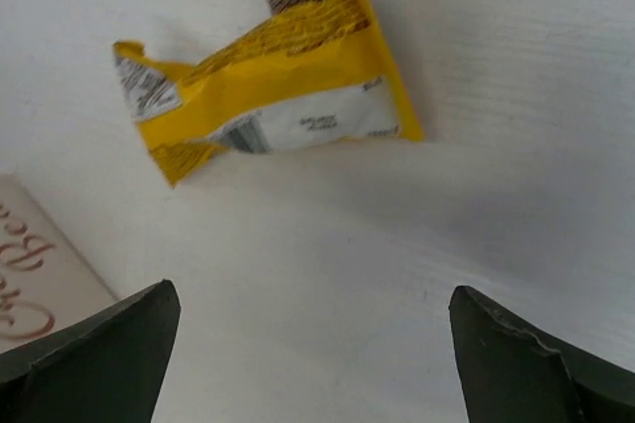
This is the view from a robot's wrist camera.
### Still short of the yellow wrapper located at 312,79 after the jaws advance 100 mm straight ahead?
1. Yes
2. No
2

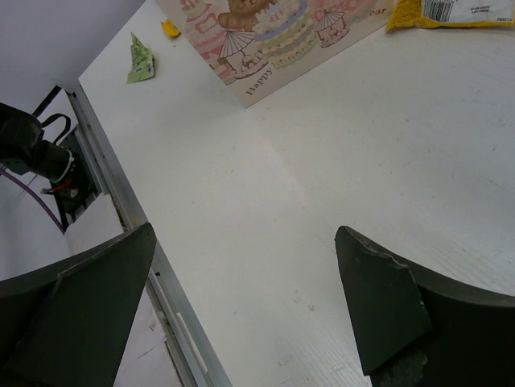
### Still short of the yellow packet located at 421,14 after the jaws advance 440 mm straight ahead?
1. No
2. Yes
1

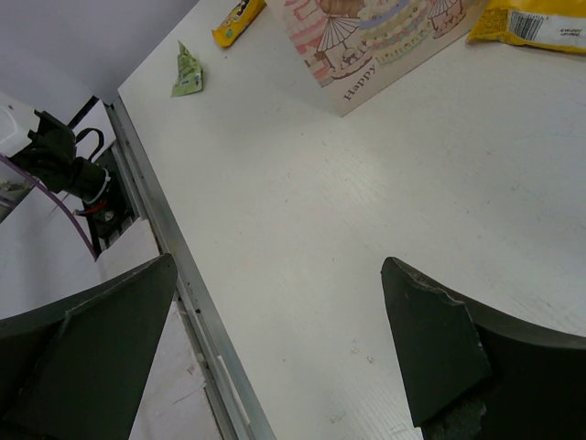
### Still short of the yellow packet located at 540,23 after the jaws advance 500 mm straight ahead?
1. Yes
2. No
2

